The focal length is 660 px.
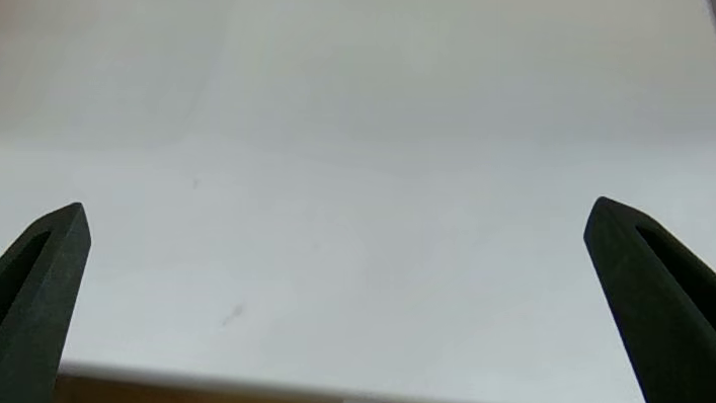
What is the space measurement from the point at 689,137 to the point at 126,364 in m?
0.370

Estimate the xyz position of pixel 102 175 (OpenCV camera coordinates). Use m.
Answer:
(-0.141, -0.014, 0.348)

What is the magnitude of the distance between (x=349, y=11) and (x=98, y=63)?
17.1 centimetres

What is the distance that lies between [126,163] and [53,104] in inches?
2.39

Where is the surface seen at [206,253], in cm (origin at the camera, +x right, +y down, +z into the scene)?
(-8.0, 2.7, 33.4)

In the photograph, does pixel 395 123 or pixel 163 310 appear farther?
pixel 395 123

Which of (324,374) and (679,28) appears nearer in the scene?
(324,374)

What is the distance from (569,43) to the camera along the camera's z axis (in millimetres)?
477

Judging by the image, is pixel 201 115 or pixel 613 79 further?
pixel 613 79

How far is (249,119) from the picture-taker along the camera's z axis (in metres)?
0.388

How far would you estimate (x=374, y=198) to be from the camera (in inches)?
14.71

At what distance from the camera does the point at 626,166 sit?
0.423 meters

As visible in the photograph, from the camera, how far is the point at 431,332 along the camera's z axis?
0.334 m

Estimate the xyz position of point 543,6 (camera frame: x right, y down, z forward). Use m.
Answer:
(0.129, -0.137, 0.495)

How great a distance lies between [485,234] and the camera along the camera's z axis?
37.5 centimetres

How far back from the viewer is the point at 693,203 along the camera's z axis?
41.6 centimetres

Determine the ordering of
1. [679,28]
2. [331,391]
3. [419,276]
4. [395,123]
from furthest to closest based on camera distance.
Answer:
[679,28], [395,123], [419,276], [331,391]

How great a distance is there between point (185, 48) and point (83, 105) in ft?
0.250

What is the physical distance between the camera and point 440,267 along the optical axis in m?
0.357

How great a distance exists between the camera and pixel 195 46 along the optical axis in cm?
41.2

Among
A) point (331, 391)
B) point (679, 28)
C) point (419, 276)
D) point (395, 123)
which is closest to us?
point (331, 391)

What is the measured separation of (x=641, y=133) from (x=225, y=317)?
290mm

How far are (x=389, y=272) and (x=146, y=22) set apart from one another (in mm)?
226
